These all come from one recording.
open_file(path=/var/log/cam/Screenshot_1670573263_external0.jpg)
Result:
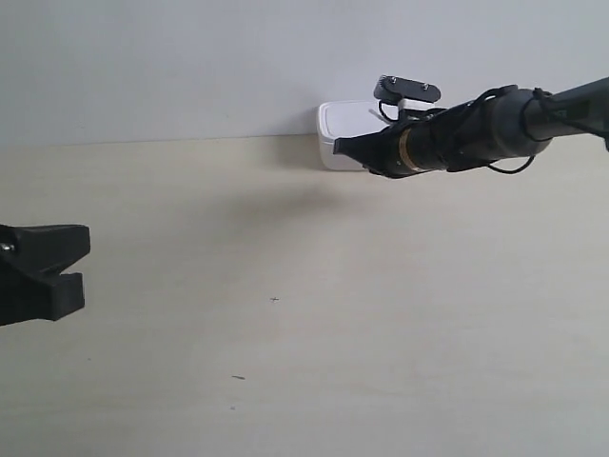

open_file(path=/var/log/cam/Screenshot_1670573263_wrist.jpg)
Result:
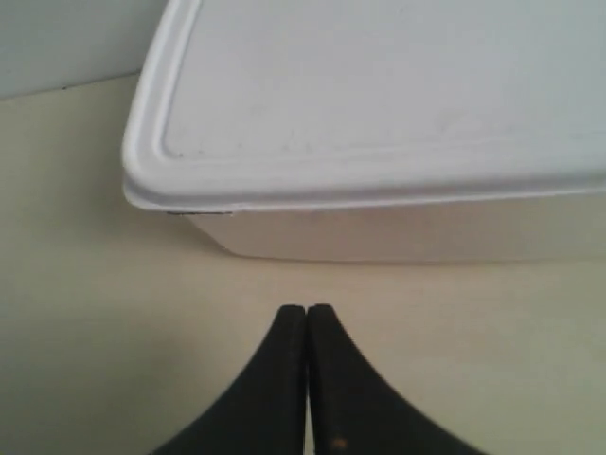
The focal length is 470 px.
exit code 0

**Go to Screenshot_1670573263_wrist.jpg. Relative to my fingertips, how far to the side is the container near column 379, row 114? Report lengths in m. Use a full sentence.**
The lateral move that lines the hand up with the container near column 379, row 114 is 0.021 m to the right.

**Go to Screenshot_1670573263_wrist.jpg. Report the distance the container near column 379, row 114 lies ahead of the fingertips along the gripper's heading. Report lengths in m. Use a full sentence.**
Along the gripper's pointing direction, the container near column 379, row 114 lies ahead of the fingertips by 0.034 m.

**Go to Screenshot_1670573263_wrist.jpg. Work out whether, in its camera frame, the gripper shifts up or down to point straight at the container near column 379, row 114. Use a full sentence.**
Going by the hand-eye camera, the hand must shift toward the container near column 379, row 114 up.

